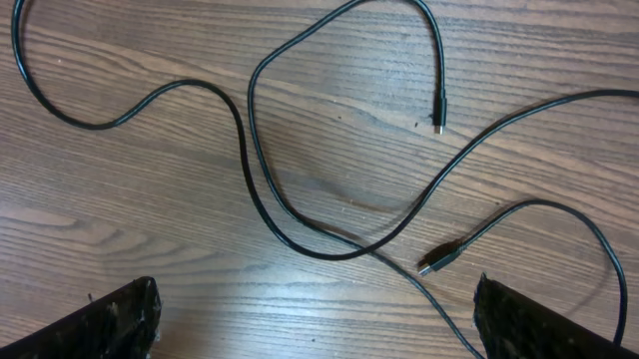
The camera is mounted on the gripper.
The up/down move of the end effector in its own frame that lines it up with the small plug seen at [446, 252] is 11.7 centimeters down.
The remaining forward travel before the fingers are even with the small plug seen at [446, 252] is 16.5 centimeters.
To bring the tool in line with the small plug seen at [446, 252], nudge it right.
